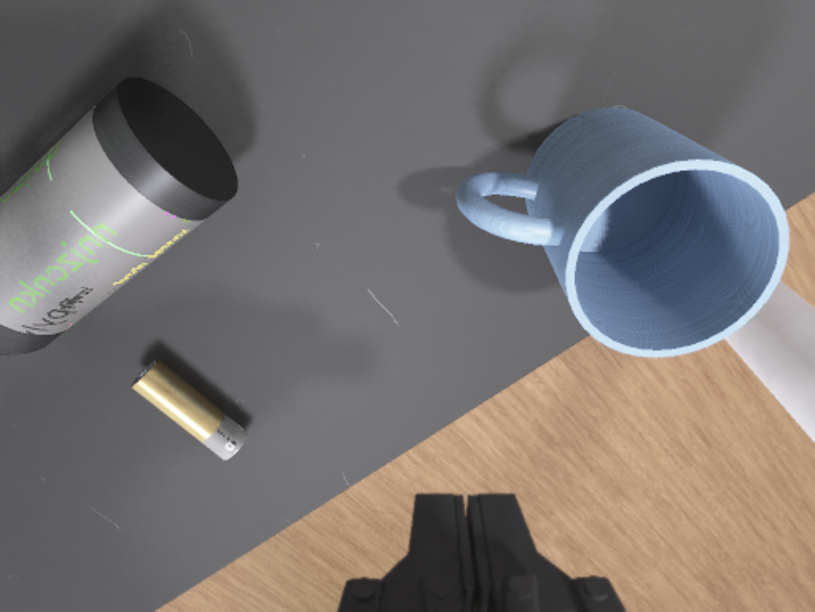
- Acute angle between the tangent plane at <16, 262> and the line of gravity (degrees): 82
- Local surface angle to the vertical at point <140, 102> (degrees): 0
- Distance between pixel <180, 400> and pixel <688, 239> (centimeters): 28
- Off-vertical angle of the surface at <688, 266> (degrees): 0
